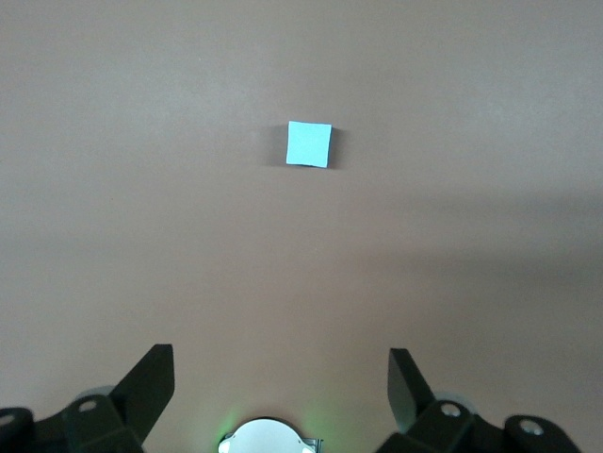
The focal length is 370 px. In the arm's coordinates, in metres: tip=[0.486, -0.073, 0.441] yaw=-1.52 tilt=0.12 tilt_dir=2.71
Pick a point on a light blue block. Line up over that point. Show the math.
Light blue block: at (308, 137)
Going straight down, the gripper lands at: (312, 216)
Error right in the image ~ -0.003 m
Error up in the image ~ 0.122 m
Image right, in the arm's axes = (cos(yaw), sin(yaw)) = (cos(-1.52), sin(-1.52)) = (0.051, -0.999)
Image up, in the arm's axes = (-sin(yaw), cos(yaw)) = (0.999, 0.051)
Move = error right * image right + error up * image up = -0.003 * (0.051, -0.999) + 0.122 * (0.999, 0.051) = (0.122, 0.009) m
Target = tip + move = (0.486, -0.073) + (0.122, 0.009) = (0.608, -0.064) m
Length of the move = sqrt(0.122**2 + 0.009**2) = 0.122 m
Lined up before moving (within 0.02 m)? 0.122 >= 0.02, so no
